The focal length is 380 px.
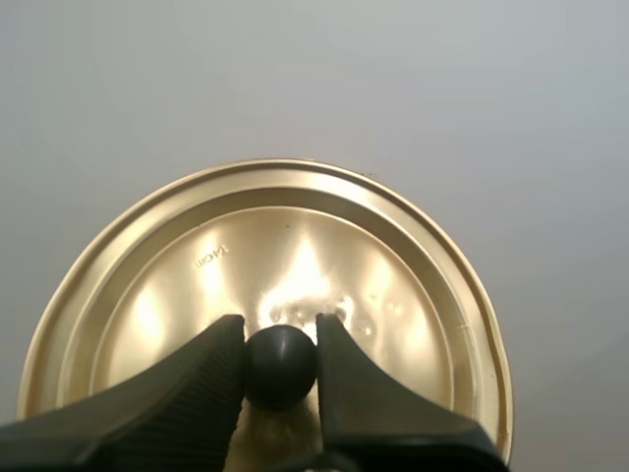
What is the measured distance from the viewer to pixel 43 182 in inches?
12.97

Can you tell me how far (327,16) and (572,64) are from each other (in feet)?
0.729

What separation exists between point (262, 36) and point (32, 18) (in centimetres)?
18.5

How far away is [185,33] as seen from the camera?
325mm

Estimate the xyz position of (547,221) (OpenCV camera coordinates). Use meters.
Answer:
(0.219, -0.013, 0.367)

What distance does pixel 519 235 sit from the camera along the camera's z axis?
369mm

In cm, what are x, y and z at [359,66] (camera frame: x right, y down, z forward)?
(3.3, -14.9, 33.6)

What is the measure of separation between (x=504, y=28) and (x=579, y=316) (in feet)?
0.975

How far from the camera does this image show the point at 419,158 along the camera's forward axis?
13.75 inches

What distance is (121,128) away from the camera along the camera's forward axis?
332mm

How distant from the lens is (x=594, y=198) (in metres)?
0.364

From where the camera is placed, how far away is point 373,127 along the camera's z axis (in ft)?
1.131

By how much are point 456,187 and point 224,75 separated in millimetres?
232

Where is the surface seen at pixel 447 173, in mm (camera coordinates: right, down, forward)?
(116, -57, 352)

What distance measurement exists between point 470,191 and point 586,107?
0.129 meters

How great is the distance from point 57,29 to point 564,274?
51.4 cm

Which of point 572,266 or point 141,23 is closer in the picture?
point 141,23

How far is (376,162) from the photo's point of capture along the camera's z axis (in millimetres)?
347

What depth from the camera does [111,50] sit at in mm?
321
